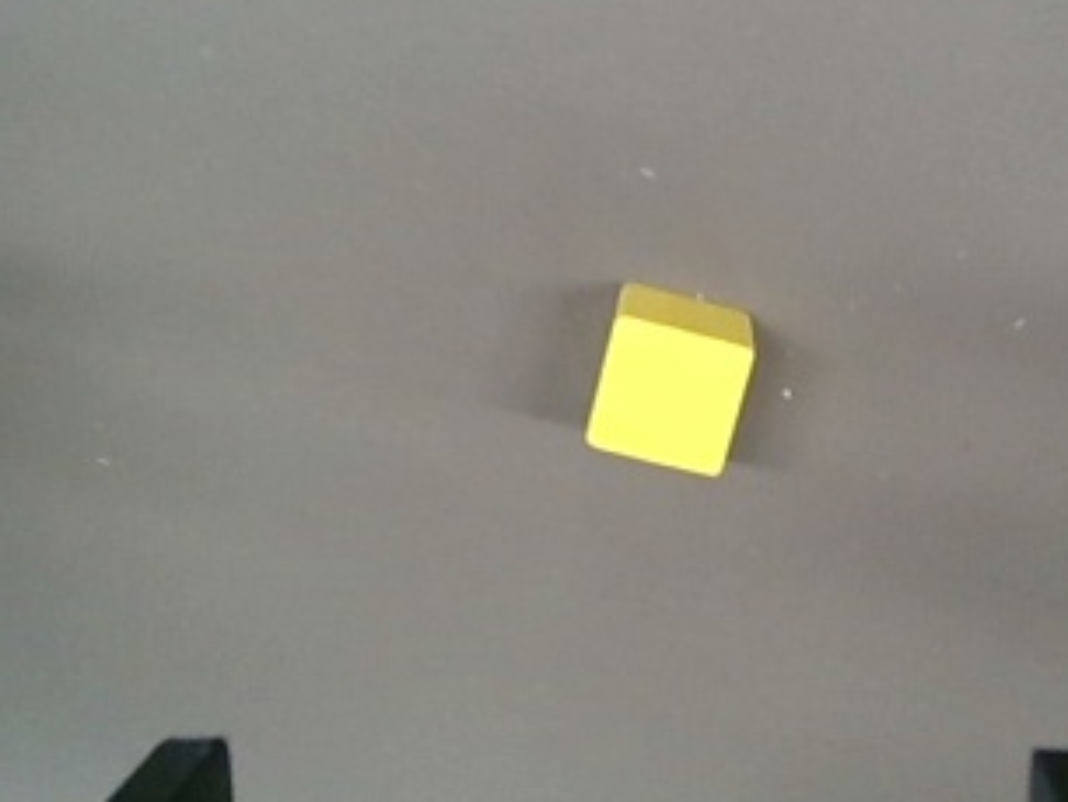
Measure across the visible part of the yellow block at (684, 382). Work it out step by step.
True size ≈ 5.4 cm
Opposite edges: (599, 362), (749, 399)
Apparent size = √((749 − 599)² + (399 − 362)²) = 154 px
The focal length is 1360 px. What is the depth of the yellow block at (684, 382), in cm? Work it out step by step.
Distance from the camera = focal length × true size ÷ apparent size = 1360 × 5.4 ÷ 154 = 47.7 cm
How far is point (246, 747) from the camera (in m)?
0.573
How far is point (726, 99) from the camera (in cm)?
50.1
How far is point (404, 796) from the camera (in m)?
0.577
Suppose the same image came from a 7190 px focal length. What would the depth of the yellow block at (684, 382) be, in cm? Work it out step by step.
Distance from the camera = focal length × true size ÷ apparent size = 7190 × 5.4 ÷ 154 = 252.1 cm
